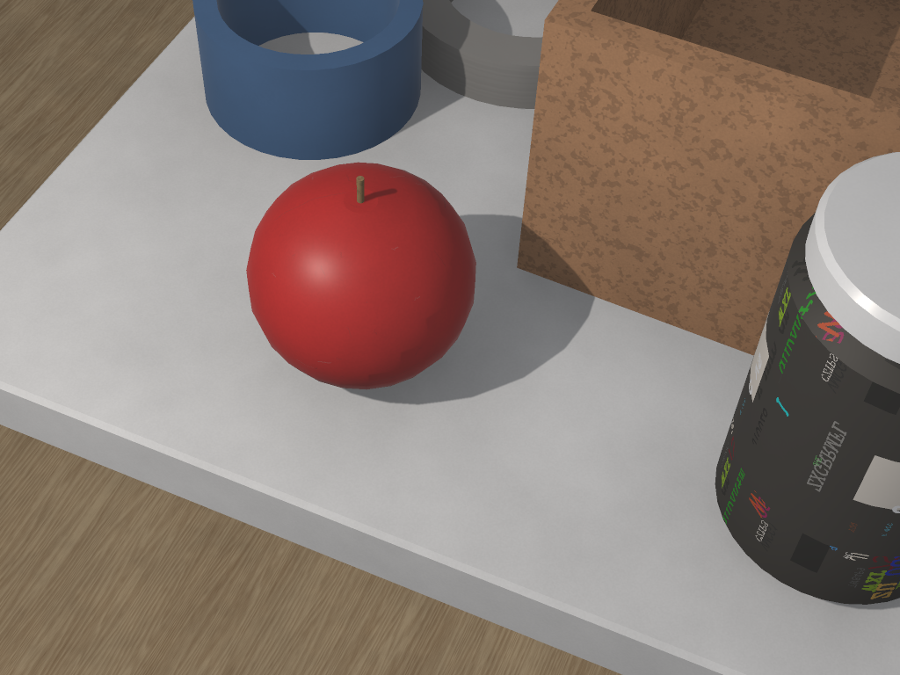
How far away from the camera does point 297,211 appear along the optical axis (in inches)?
17.59

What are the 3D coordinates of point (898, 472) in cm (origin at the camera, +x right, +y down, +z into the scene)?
(12.6, 3.8, 37.5)

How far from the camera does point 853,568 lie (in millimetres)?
416

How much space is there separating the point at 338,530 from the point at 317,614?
38.41 inches

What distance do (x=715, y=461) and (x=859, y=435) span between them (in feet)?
0.348

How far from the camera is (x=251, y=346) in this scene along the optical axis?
0.499 meters

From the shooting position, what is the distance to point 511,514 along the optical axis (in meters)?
0.457

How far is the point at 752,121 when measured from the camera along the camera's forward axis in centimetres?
42.9

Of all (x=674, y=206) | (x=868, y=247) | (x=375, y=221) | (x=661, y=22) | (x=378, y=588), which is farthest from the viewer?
(x=378, y=588)

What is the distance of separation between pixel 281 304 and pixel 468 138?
0.165 metres

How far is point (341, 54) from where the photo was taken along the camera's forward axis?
1.751 ft

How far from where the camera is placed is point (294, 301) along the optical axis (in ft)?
1.445

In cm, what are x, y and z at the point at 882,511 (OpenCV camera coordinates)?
(12.7, 5.1, 39.1)

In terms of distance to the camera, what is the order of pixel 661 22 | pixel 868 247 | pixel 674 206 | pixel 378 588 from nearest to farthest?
1. pixel 868 247
2. pixel 674 206
3. pixel 661 22
4. pixel 378 588

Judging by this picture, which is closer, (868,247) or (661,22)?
(868,247)

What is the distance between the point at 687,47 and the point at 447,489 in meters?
0.168

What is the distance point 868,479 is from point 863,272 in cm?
6.6

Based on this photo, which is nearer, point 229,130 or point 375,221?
point 375,221

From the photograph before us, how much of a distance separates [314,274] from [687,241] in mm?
137

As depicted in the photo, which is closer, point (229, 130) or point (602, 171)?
point (602, 171)

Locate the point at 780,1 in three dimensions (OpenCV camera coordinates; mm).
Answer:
(159, -161, 642)

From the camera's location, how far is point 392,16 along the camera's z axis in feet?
1.916

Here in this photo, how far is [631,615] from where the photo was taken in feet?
1.424
